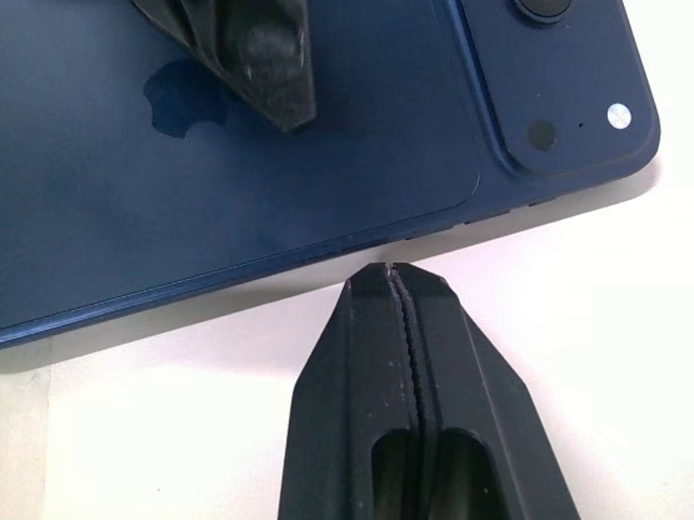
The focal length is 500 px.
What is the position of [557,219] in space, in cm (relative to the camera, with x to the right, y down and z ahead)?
(4.8, -0.9, 11.3)

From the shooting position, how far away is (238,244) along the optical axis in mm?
96

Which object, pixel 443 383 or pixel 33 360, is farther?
pixel 33 360

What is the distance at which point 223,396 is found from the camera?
9.6cm

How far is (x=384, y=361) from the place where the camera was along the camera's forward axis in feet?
0.214

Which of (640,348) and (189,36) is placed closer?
(189,36)

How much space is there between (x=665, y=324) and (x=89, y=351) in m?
0.119

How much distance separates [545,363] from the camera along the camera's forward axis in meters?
0.100

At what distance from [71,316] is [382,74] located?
7.8cm

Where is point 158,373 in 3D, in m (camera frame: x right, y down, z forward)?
(-0.037, 0.022, 0.097)

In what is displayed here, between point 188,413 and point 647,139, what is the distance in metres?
0.112

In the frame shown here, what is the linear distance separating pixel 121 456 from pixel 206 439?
1.6 cm

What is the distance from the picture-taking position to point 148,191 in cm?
9.5

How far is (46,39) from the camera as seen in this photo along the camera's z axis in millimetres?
95

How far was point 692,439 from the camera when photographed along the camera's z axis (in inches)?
3.79

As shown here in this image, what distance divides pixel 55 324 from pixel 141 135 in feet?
0.129

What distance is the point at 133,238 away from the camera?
0.309 feet

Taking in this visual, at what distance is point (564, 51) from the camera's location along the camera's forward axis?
106 mm

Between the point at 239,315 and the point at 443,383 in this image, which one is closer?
the point at 443,383

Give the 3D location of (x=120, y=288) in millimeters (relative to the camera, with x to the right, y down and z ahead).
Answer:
(-43, 5, 92)

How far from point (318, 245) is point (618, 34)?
82 mm
